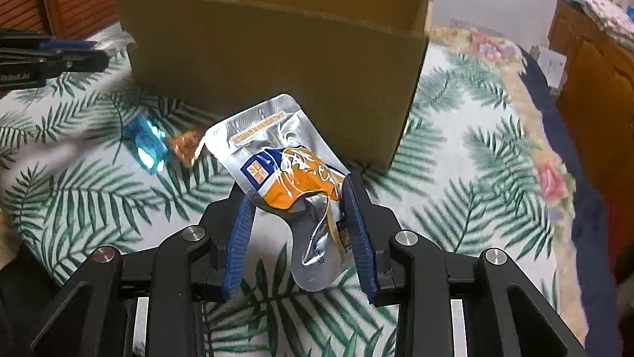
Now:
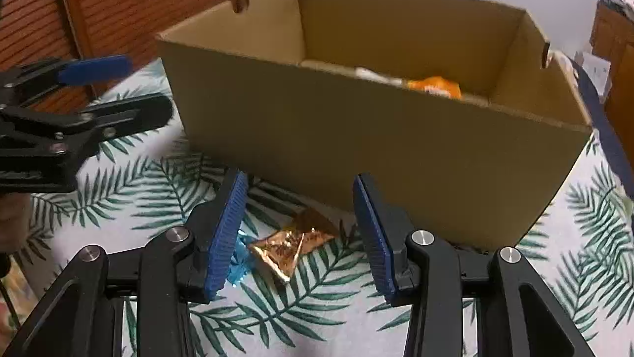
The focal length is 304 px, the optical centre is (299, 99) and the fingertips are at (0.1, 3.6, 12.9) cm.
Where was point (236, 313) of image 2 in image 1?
[149, 194]
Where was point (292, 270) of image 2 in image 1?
[195, 160]
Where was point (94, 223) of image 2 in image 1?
[52, 139]
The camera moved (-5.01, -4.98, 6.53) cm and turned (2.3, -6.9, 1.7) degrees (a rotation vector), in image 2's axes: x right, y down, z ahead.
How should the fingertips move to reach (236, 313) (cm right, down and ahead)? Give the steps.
Same point in image 1: (149, 194)
Lens distortion: too large to triangulate
Depth by eye ≈ 15.8 cm
Right of the camera ≈ -4.0 cm
Down from the camera ≈ 13.8 cm
From the fingertips = (right, down, depth) − fingertips = (-4.0, 13.8, 15.8) − (0.1, 3.6, 12.9) = (-4.1, 10.2, 2.9) cm
Between the fingers? no
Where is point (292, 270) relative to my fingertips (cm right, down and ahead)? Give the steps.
Same point in image 1: (195, 160)
Lens distortion: too large to triangulate
Depth by eye ≈ 17.6 cm
Right of the camera ≈ -0.4 cm
Down from the camera ≈ 11.1 cm
From the fingertips = (right, down, depth) − fingertips = (-0.4, 11.1, 17.6) − (0.1, 3.6, 12.9) = (-0.5, 7.5, 4.7) cm
Between the fingers? no
